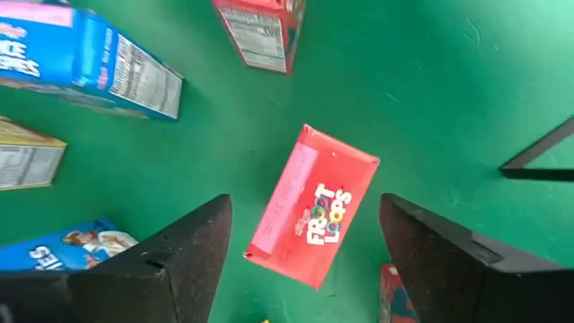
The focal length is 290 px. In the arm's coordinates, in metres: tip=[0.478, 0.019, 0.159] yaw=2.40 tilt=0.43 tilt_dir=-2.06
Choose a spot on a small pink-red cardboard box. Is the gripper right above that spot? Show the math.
Small pink-red cardboard box: at (313, 208)
Going straight down, the gripper lands at: (314, 201)
Offset right in the image: about 0.000 m
Offset up in the image: about -0.003 m
Image right, in the arm's axes = (cos(yaw), sin(yaw)) = (cos(2.40), sin(2.40)) = (-0.737, 0.675)
Image up, in the arm's axes = (-sin(yaw), cos(yaw)) = (-0.675, -0.737)
Move = offset right * image right + offset up * image up = 0.000 * (-0.737, 0.675) + (-0.003) * (-0.675, -0.737) = (0.002, 0.002) m
Goal = tip + move = (0.478, 0.019) + (0.002, 0.002) = (0.480, 0.021) m
Length of the move = sqrt(0.002^2 + 0.002^2) = 0.003 m
Lined up (within 0.02 m)? 0.003 < 0.02, so yes
